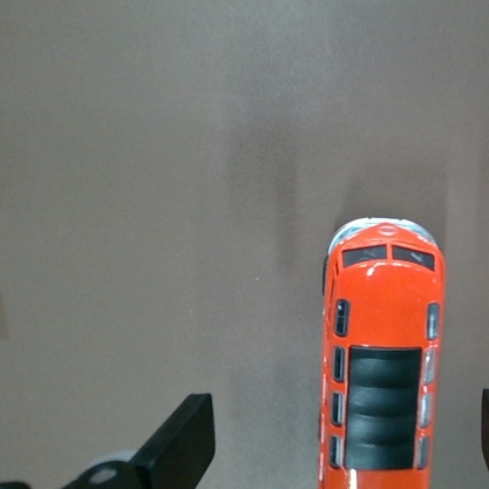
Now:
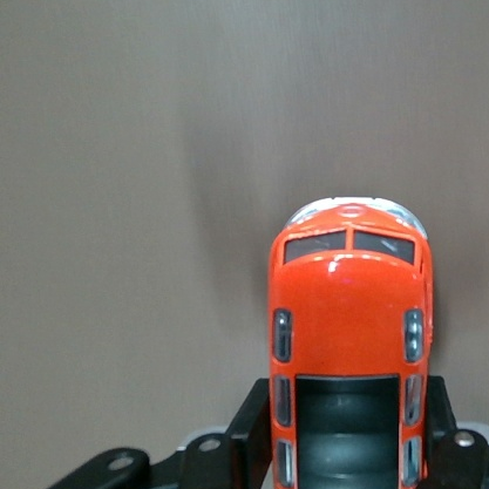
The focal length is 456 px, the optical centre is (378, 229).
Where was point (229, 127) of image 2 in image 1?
[285, 264]
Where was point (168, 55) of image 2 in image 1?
[245, 209]
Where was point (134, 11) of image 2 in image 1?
[224, 175]
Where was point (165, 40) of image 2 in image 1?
[245, 198]
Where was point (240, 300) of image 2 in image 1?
[281, 389]
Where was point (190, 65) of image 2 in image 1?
[261, 217]
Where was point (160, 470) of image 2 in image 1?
on the gripper
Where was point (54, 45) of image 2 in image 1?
[162, 195]
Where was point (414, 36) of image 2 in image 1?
[428, 210]
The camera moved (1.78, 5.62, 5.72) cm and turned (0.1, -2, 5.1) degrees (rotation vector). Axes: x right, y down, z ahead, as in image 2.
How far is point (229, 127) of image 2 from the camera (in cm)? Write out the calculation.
In image 1: (285, 264)
Lens distortion: small
Corrected for the turn = (285, 264) rotated by (-0.1, 2, -5.1) degrees = (305, 272)
Parallax in y = 272 - 127 = 145 px
Pixels from centre = 272 - 229 = 43 px
Depth = (focal length * move down - pixels from centre * move ahead) / parallax = (456 * 5.62 - 43 * 5.72) / 145 = (2562.72 - 245.96) / 145 = 2316.76 / 145 = 16.0 cm
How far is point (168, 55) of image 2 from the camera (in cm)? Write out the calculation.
In image 1: (245, 209)
Lens distortion: small
Corrected for the turn = (245, 209) rotated by (-0.1, 2, -5.1) degrees = (261, 221)
Parallax in y = 221 - 55 = 166 px
Pixels from centre = 221 - 229 = -8 px
Depth = (focal length * move down - pixels from centre * move ahead) / parallax = (456 * 5.62 - (-8) * 5.72) / 166 = (2562.72 - (-45.76)) / 166 = 2608.48 / 166 = 15.7 cm
